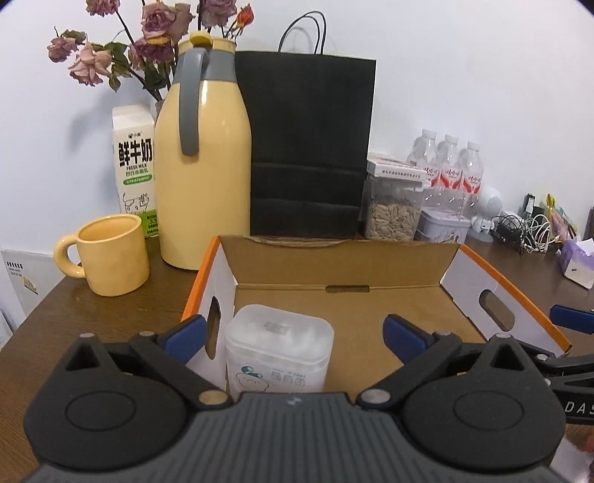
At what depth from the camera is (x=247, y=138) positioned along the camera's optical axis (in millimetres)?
343

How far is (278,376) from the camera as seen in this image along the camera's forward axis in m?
0.15

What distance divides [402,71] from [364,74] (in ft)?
0.57

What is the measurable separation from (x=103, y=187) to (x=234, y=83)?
464 millimetres

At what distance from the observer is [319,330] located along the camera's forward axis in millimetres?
165

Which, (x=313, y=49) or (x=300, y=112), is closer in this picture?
(x=300, y=112)

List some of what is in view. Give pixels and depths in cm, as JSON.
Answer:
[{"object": "translucent white plastic container", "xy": [278, 347], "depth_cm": 15.1}, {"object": "yellow thermos jug", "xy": [202, 156], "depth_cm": 29.8}, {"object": "seed jar", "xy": [394, 208], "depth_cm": 47.0}, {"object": "milk carton", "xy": [136, 167], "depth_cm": 38.0}, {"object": "yellow mug", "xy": [108, 256], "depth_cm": 26.8}, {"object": "black paper bag", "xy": [306, 145], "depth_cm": 43.9}]

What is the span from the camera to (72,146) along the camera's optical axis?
49.6 cm

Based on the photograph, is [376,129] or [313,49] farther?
[376,129]

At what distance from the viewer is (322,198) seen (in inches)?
18.58

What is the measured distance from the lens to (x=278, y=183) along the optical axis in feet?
1.52

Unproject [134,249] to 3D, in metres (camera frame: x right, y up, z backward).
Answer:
(-0.195, -0.002, -0.296)

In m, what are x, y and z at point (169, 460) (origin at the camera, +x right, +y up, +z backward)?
(-0.023, -0.039, -0.036)

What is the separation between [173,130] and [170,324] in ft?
0.72

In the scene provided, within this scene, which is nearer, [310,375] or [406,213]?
[310,375]

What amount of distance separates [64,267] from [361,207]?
0.51m

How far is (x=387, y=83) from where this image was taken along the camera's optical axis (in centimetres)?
48.3

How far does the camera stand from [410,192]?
45.1 cm
